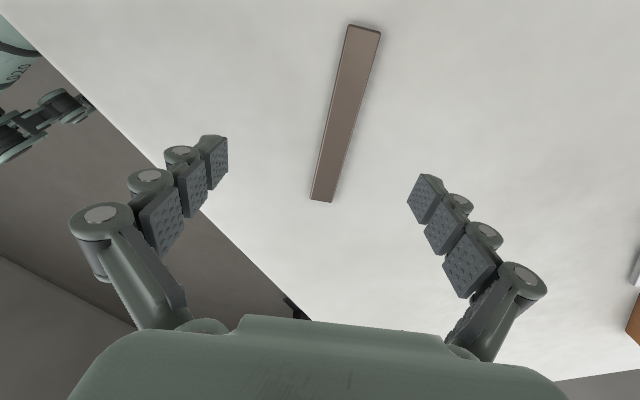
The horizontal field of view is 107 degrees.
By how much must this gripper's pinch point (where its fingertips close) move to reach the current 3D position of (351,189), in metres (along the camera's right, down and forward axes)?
(0.045, 0.002, 0.212)

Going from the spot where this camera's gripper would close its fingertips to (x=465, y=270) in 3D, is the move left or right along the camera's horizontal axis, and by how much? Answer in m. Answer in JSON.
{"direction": "right", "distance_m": 0.059}

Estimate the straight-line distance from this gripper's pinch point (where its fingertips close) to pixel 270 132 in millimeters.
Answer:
189

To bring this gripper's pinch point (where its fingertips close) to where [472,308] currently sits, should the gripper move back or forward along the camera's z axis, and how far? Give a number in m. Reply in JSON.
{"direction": "back", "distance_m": 0.067}

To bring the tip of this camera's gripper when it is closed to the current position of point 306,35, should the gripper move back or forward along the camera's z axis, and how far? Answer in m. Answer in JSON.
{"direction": "forward", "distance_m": 0.103}

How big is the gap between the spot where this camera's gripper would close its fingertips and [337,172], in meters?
0.189

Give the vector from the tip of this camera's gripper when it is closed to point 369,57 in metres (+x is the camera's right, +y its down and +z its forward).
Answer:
(0.050, -0.134, 0.107)

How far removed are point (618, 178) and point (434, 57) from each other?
34.2 centimetres

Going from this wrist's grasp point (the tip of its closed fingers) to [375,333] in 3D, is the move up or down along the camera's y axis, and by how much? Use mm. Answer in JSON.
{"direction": "down", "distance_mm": 45}

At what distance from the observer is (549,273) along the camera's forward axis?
470 millimetres

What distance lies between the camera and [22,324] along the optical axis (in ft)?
5.029

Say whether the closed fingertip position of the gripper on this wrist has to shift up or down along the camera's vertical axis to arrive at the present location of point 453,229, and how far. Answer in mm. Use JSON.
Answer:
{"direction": "down", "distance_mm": 31}

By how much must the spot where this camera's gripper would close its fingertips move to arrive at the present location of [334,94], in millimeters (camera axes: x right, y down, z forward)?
(14, -104, 128)

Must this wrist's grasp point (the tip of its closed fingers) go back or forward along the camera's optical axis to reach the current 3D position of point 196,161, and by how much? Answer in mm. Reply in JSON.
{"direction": "back", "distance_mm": 40}

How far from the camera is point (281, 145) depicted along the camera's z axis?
0.321m

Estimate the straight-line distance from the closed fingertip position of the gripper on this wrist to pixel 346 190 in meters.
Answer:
0.216

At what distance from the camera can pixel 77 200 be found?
131.1 cm

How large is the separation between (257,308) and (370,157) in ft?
6.275

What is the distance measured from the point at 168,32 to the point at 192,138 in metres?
0.115

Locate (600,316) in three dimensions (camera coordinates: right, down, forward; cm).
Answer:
(65.1, 27.0, 55.7)
